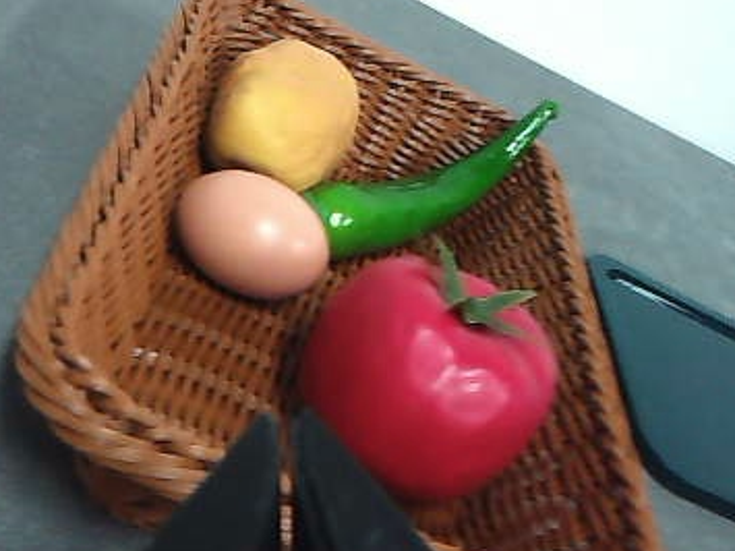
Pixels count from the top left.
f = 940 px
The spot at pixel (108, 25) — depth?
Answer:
roughly 46.7cm
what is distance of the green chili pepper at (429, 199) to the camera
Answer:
roughly 42.0cm
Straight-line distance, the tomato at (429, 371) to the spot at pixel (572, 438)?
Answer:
roughly 7.9cm
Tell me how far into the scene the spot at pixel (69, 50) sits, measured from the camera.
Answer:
roughly 43.0cm
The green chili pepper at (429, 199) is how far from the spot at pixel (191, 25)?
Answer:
roughly 12.9cm
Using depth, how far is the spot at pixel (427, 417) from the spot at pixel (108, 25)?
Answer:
roughly 29.4cm
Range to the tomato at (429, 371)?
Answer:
roughly 27.9cm
